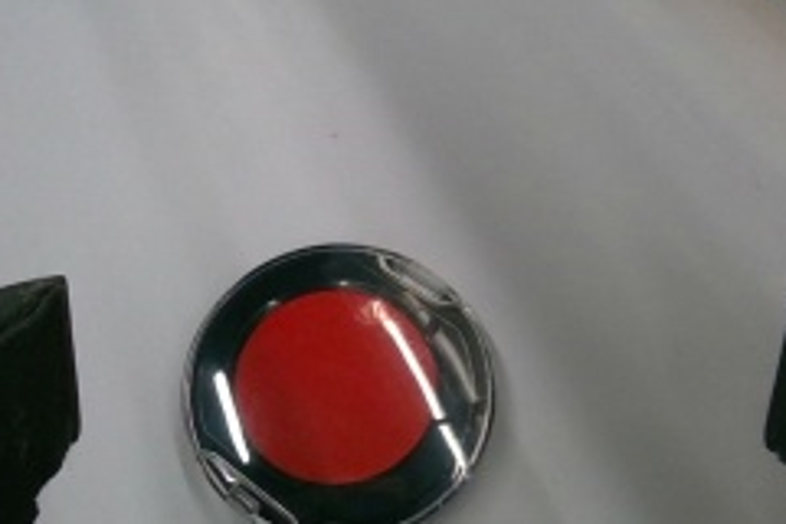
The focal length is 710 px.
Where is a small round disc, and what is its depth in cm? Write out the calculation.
Pixel: (342, 391)
Edges: (231, 503), (447, 288)
Span in pixels = √((447 − 231)² + (503 − 288)²) = 305 px
True span ≈ 6.2 cm
Depth = focal length × true span / span in pixels = 710 × 6.2 / 305 = 14.4 cm
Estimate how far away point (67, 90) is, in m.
0.19
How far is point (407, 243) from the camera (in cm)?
16.5
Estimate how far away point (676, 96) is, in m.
0.18
